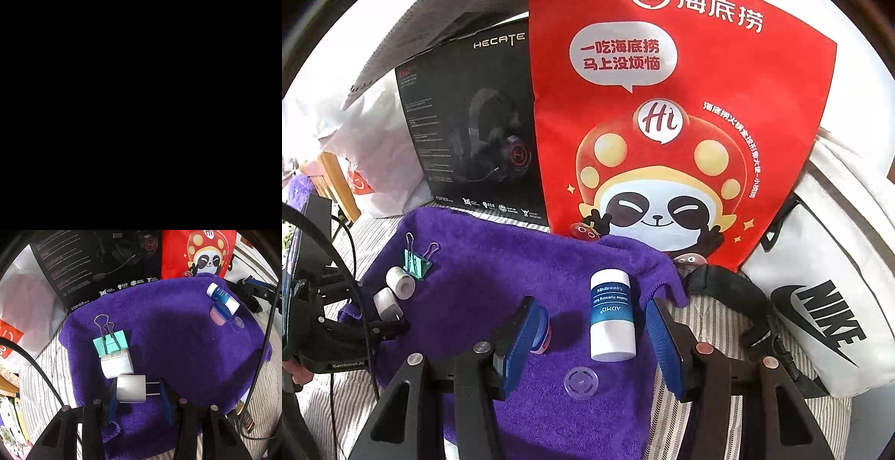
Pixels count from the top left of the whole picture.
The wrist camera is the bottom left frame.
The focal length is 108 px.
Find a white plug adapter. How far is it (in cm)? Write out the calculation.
Position in the image: (131, 389)
Edges: (138, 374), (138, 402)
Apparent size = 402 − 374 = 28 px
Real size ≈ 2.8 cm
Distance from the camera = focal length × real size / apparent size = 108 × 2.8 / 28 = 10.8 cm
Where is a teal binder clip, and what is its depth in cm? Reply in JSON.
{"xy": [110, 343], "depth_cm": 13.3}
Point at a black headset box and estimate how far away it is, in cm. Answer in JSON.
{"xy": [98, 265], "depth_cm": 12.5}
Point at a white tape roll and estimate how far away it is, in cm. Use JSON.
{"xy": [117, 366], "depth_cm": 10.9}
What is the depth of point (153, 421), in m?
0.108
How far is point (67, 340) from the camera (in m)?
0.125
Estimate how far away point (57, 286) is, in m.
0.119
